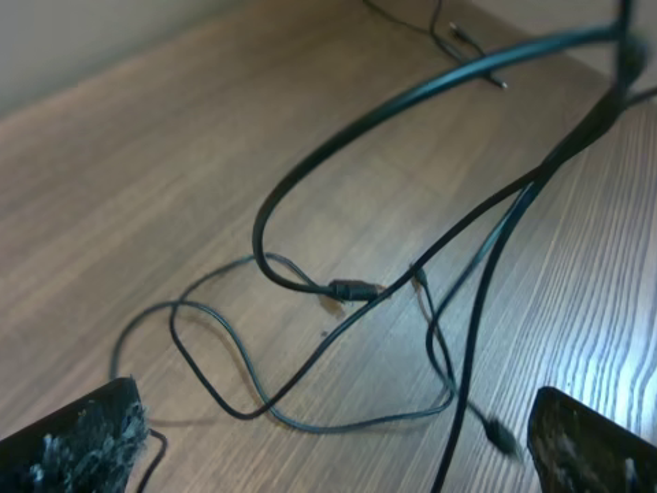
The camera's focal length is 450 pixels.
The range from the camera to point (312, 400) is 0.33m.
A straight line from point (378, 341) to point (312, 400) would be 0.07m long.
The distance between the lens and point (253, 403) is 0.32m.
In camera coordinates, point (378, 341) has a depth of 0.37m.
